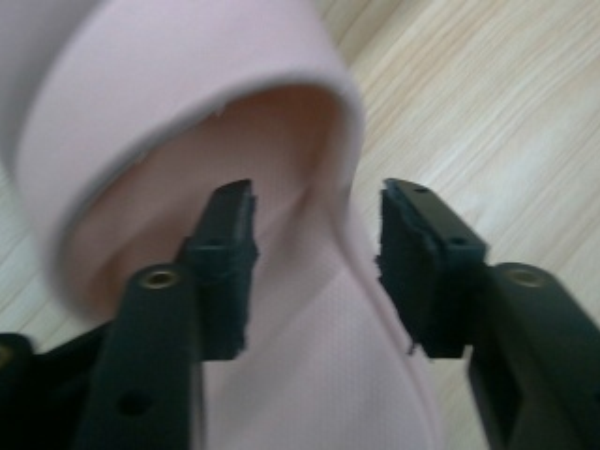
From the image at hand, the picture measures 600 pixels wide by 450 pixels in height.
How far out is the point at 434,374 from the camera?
16.2 cm

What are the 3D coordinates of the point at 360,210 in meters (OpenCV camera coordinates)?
(0.024, -0.006, 0.162)

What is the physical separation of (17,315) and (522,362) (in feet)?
0.529

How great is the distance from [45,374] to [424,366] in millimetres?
137

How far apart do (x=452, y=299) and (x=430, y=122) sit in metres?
0.105

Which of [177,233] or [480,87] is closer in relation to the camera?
[177,233]

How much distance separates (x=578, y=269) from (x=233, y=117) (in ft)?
0.506

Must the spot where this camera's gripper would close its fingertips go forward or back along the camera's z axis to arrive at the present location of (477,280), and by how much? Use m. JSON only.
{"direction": "back", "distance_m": 0.027}

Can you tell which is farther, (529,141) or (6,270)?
(529,141)

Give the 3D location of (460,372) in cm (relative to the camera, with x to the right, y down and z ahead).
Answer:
(6.4, 5.9, 16.3)

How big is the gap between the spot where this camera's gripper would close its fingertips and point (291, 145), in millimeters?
56

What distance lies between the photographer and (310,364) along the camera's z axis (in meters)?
0.156

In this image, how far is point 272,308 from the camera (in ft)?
0.513

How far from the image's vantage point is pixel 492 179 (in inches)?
6.66

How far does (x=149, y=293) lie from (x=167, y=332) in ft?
0.038

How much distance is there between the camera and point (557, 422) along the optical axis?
0.052 m

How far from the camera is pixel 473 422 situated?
162 millimetres

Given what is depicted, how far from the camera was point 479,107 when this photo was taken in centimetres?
17.0

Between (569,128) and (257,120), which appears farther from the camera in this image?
(569,128)

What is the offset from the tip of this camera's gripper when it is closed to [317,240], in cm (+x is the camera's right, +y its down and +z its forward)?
(0.4, 1.1, 5.2)

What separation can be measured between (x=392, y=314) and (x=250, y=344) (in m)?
0.057

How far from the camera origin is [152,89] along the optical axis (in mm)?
80

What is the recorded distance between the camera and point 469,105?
6.69 inches

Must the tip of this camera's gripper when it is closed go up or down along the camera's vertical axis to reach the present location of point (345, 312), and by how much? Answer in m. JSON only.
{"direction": "down", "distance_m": 0.038}

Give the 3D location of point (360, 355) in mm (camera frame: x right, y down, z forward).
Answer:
(23, 50, 157)
